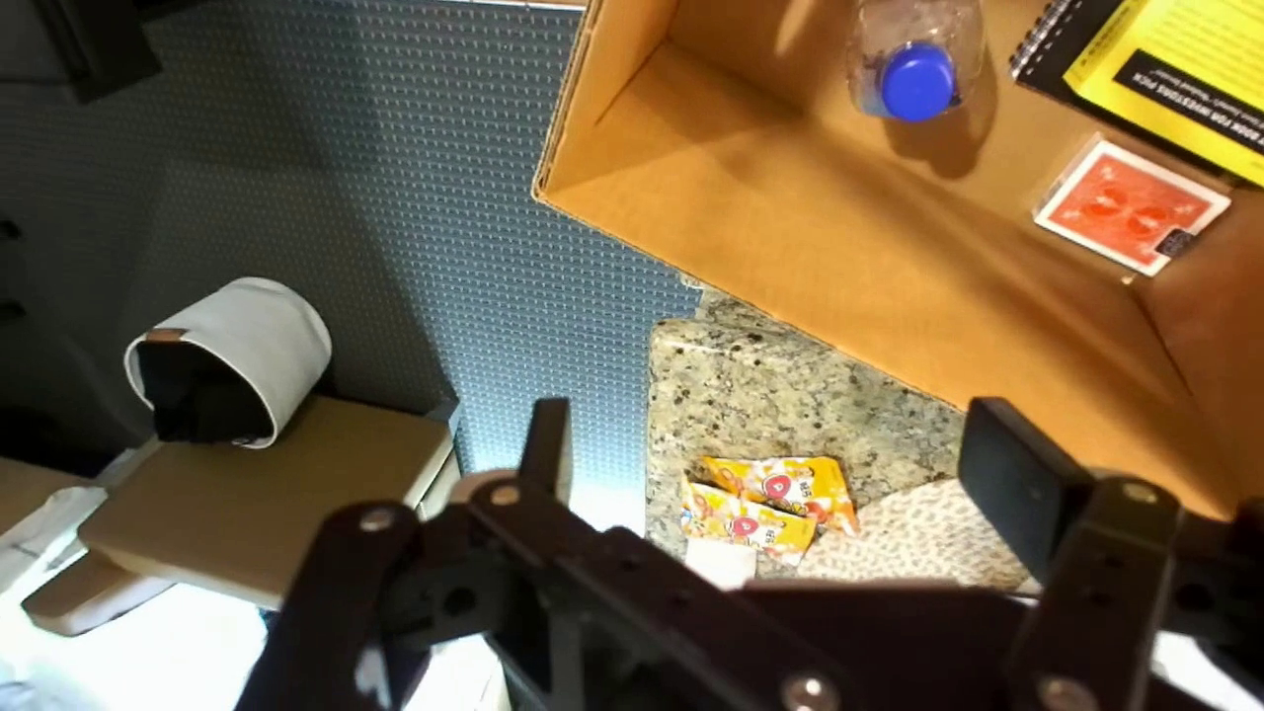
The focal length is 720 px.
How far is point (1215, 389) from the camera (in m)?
0.401
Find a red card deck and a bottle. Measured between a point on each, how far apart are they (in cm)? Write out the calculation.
Red card deck: pixel (1131, 208), depth ~ 47.1 cm
Bottle: pixel (918, 83), depth ~ 32.1 cm
Offset across the image ~ 19.7 cm
Depth offset = 47.1 - 32.1 = 15.0 cm
Total distance = sqrt(offset across the image**2 + depth offset**2) = sqrt(19.7**2 + 15.0**2) = 24.8 cm
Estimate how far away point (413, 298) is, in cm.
168.0
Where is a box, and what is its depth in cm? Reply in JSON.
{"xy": [790, 237], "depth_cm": 36.5}
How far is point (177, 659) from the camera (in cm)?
178.7
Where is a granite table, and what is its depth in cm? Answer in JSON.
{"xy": [770, 366], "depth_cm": 49.8}
